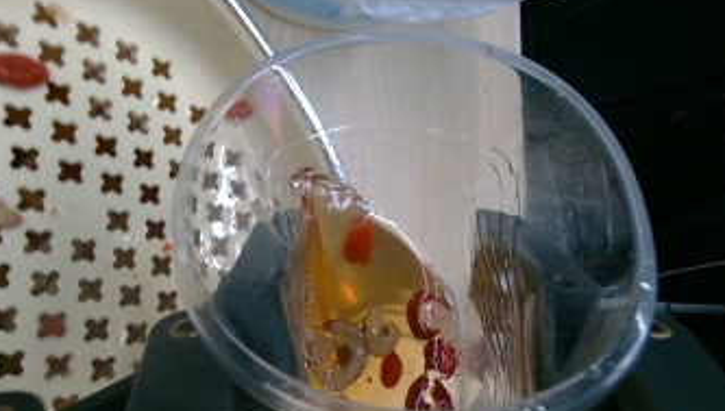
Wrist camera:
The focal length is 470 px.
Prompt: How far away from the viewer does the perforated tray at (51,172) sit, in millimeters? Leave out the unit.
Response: 126

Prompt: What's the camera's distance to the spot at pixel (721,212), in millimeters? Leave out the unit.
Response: 1652

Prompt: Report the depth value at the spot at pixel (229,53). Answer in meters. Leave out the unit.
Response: 0.155

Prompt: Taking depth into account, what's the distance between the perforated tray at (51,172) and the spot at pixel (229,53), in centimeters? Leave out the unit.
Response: 6.5

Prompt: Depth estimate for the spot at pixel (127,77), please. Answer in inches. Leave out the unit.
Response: 5.7

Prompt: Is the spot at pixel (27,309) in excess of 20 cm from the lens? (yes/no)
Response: No.

